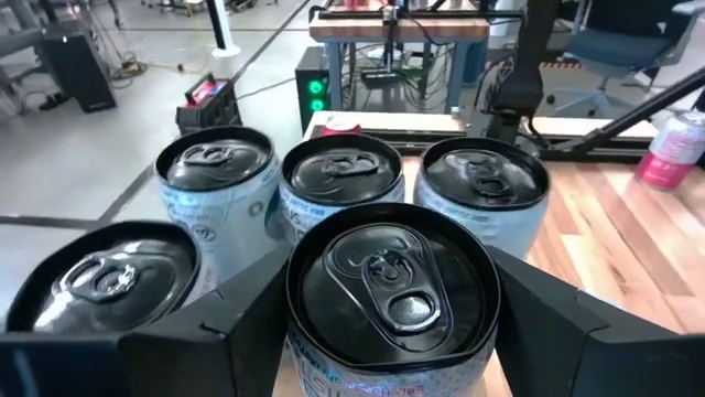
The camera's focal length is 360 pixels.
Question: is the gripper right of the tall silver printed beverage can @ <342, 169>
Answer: yes

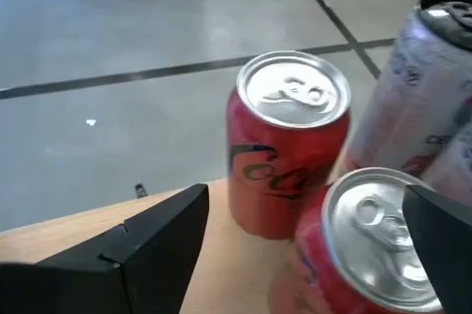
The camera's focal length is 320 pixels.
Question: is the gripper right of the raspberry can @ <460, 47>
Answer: no

